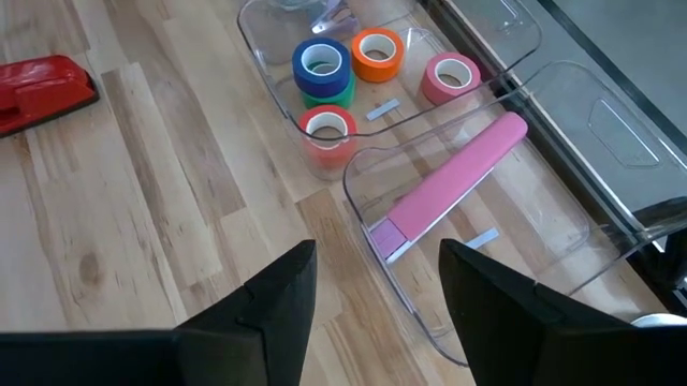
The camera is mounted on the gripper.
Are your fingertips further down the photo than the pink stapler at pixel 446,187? yes
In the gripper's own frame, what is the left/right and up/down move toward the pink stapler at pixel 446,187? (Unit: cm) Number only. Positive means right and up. (7.3, -4.4)
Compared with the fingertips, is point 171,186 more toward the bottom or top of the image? top
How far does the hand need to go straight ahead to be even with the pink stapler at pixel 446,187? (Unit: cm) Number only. 18.6
